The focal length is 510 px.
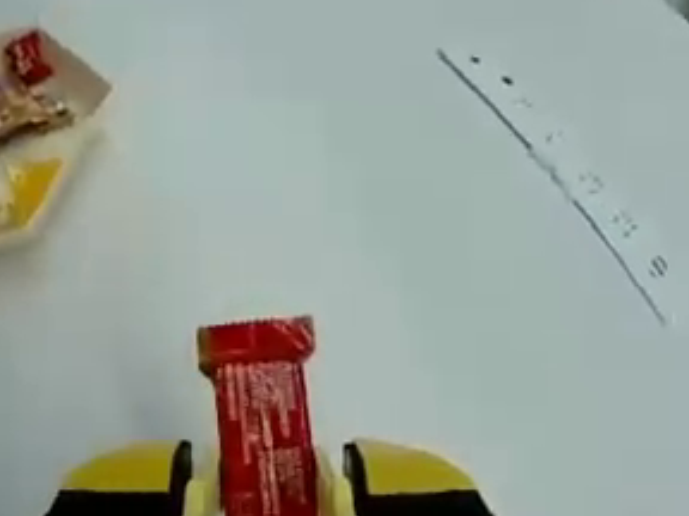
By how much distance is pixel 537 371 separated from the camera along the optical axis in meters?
0.275

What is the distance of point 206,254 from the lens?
272 mm

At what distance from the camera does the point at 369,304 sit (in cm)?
27.7

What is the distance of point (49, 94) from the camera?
0.969ft

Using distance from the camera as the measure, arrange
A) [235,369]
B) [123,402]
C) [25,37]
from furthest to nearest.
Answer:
[25,37] > [123,402] > [235,369]

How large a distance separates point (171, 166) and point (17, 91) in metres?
0.124

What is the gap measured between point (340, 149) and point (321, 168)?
0.023 metres

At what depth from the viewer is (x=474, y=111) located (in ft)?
1.252

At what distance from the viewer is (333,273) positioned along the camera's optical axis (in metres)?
0.282

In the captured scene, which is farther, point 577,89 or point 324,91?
point 577,89

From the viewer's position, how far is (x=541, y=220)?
33.5 centimetres

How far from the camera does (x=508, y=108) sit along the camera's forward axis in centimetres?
39.3

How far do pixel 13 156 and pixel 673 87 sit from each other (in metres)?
0.680

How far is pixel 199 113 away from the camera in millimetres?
325

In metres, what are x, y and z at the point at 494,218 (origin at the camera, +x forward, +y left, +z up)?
(0.327, -0.100, 0.025)

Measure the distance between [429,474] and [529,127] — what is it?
355 millimetres

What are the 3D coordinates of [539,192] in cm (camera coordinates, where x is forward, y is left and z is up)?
(35.0, -14.4, 4.6)

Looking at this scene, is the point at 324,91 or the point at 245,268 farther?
the point at 324,91

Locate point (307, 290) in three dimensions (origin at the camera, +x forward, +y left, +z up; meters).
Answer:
(0.274, 0.020, -0.018)

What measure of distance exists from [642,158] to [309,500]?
0.425 m

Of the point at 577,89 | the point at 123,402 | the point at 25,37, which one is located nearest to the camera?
the point at 123,402

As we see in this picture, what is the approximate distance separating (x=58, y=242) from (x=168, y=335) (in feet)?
0.290

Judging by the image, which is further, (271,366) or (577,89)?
(577,89)
